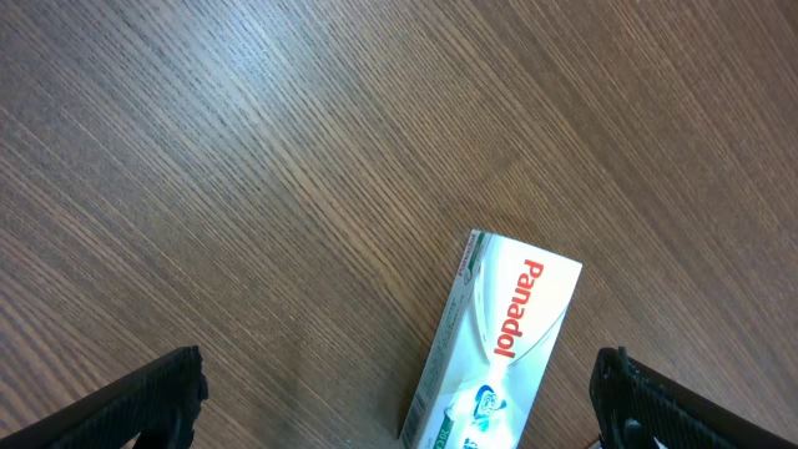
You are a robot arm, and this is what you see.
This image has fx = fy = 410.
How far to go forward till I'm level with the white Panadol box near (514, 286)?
approximately 8.7 cm
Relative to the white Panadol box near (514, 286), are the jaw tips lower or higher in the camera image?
lower
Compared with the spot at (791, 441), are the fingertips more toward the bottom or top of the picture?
top
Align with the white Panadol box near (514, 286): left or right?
right
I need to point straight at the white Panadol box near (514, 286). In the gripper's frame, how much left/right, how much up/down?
5.4 cm right, 3.7 cm down
